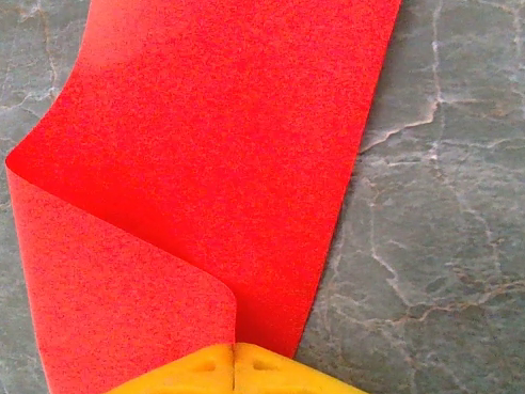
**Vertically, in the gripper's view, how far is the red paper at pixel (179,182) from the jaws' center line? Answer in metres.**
0.032 m up

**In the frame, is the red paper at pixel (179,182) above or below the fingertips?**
Above

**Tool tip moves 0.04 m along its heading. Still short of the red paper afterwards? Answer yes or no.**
No

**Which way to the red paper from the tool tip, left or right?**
Left

